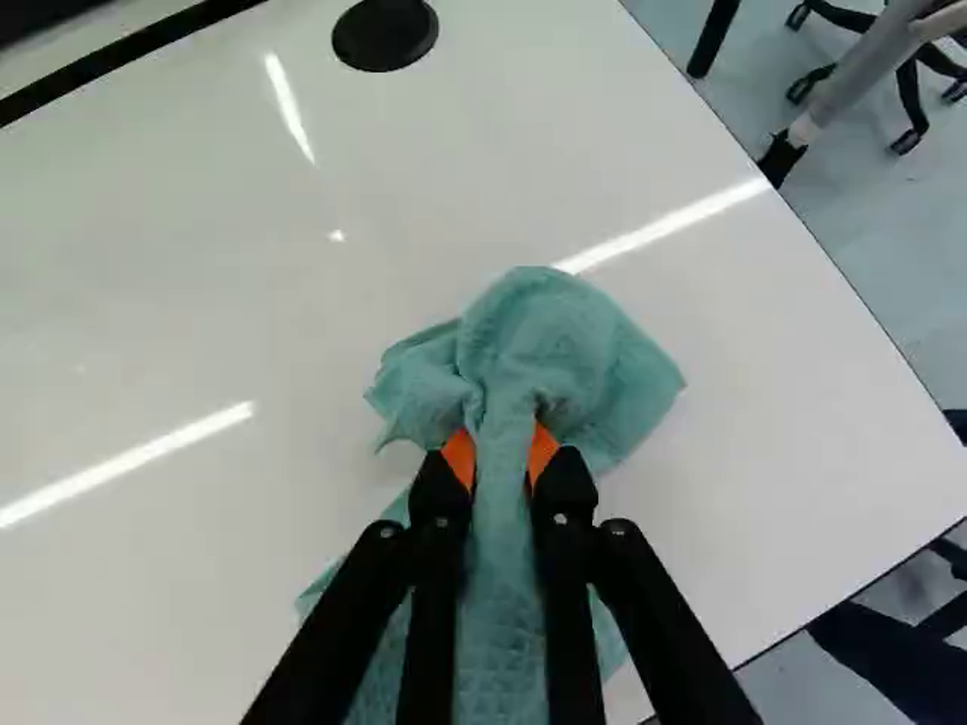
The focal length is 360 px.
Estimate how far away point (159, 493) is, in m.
0.21
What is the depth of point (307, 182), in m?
0.26
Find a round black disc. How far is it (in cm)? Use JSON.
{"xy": [384, 33], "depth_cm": 29.3}
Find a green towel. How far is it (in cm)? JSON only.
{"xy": [562, 334], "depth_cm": 14.8}
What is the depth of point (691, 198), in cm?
25.2
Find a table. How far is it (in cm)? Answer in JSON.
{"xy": [197, 319], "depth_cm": 23.9}
